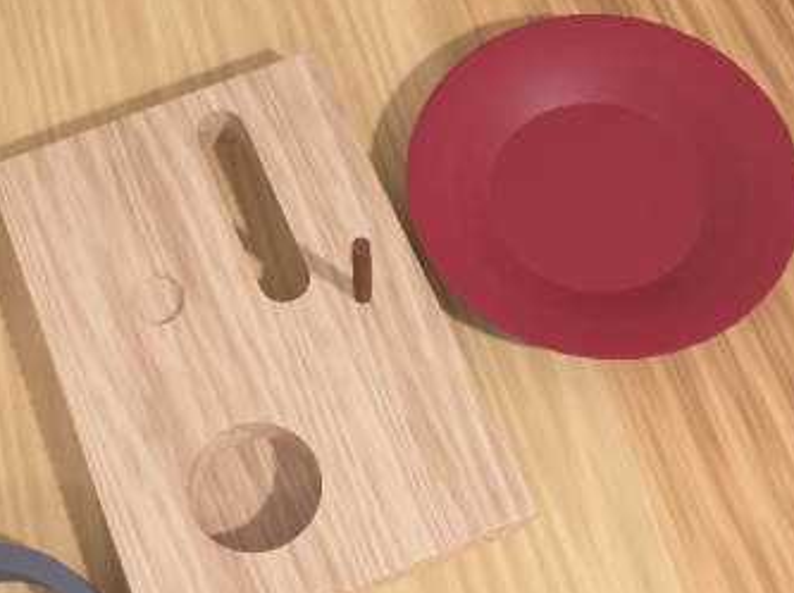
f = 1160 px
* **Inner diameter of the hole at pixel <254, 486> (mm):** 47 millimeters
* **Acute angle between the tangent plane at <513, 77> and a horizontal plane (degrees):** 23°
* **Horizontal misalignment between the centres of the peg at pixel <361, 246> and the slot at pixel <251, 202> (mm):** 58 millimeters
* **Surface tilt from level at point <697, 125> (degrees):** 27°
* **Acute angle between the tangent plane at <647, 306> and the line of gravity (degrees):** 64°
